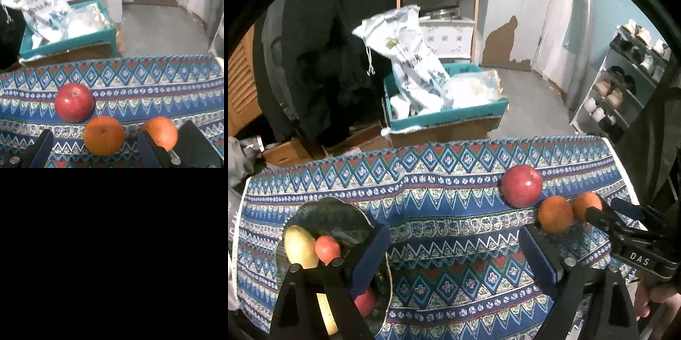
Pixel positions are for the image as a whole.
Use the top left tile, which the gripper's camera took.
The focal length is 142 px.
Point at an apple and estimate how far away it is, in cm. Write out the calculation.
Location: (74, 101)
Edges: (54, 102), (94, 102)
Size in pixels = 94 - 54 = 40 px
Actual size ≈ 7.0 cm
Distance = focal length * actual size / size in pixels = 142 * 7.0 / 40 = 24.9 cm
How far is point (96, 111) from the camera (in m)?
0.279
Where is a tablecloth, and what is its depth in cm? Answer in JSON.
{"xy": [124, 90], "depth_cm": 28.7}
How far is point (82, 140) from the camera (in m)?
0.251
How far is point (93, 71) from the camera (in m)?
0.305
